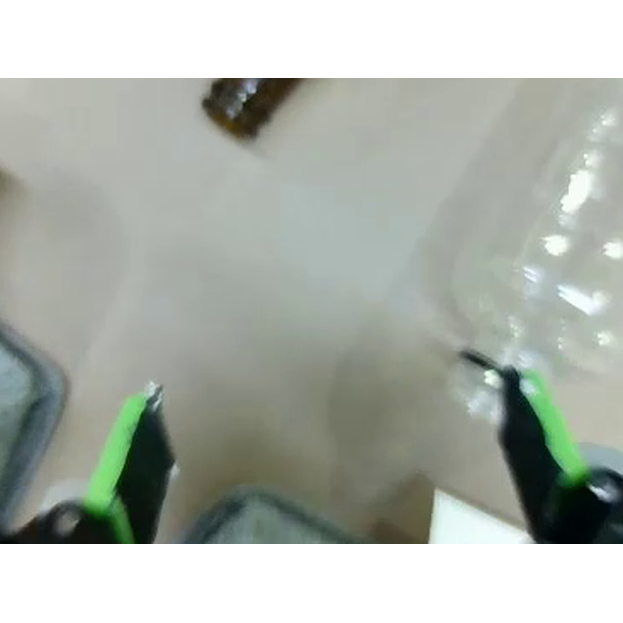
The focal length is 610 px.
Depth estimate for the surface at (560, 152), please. 0.263 meters.
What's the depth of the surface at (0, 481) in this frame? Its depth is about 0.224 meters.
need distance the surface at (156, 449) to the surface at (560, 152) My estimate is 0.224 meters.
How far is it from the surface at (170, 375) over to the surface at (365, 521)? It's about 0.106 meters.
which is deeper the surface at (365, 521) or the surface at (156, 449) The surface at (365, 521) is the farther one.
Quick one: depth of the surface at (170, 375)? Somewhere near 0.250 meters.
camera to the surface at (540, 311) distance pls That's 0.265 meters.
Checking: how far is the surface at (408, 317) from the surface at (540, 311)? approx 0.063 meters
